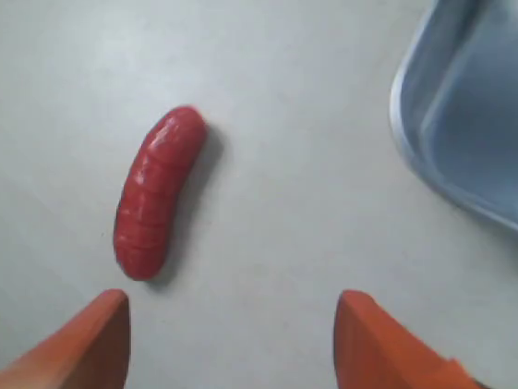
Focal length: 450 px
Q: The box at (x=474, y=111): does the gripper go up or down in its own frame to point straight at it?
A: To aim directly at the box at (x=474, y=111), the end effector must shift, in its own frame, up.
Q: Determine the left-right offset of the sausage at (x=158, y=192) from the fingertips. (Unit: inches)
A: 1.5 inches left to line up with the sausage at (x=158, y=192).
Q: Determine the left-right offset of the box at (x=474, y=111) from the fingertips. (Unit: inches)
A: 4.4 inches right to line up with the box at (x=474, y=111).
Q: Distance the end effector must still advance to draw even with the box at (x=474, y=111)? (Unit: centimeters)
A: Approx. 11.3 centimeters.
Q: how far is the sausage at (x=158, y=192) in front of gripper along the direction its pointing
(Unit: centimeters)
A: 11.8 centimeters in the pointing direction.
